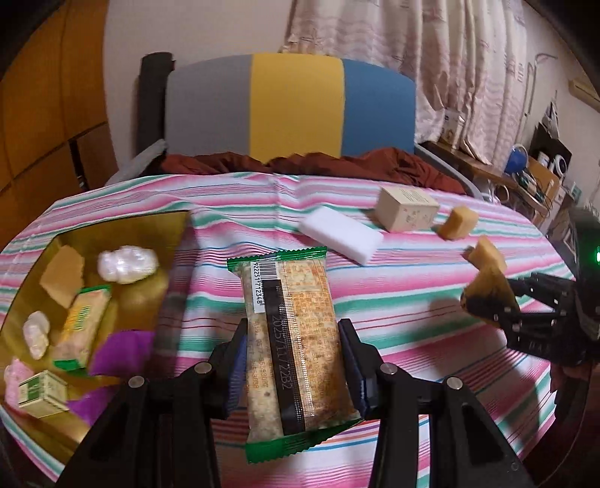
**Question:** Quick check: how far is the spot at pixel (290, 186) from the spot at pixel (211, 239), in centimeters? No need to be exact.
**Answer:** 20 centimetres

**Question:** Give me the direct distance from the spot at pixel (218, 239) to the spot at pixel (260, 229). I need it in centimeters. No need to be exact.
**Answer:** 5 centimetres

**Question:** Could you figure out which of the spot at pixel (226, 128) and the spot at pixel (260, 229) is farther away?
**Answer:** the spot at pixel (226, 128)

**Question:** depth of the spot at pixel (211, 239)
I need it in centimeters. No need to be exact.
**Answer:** 27 centimetres

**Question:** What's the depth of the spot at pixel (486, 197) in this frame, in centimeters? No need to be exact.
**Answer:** 83 centimetres

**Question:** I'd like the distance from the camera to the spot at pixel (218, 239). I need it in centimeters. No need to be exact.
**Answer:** 27 centimetres

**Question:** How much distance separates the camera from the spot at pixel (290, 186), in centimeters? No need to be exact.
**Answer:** 40 centimetres

